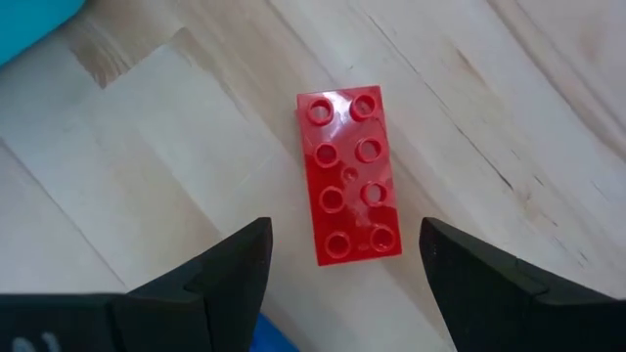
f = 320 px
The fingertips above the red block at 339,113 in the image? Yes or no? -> no
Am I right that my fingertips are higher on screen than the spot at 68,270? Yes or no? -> yes
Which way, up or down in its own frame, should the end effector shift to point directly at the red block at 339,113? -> up
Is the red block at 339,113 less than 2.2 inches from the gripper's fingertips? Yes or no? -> yes
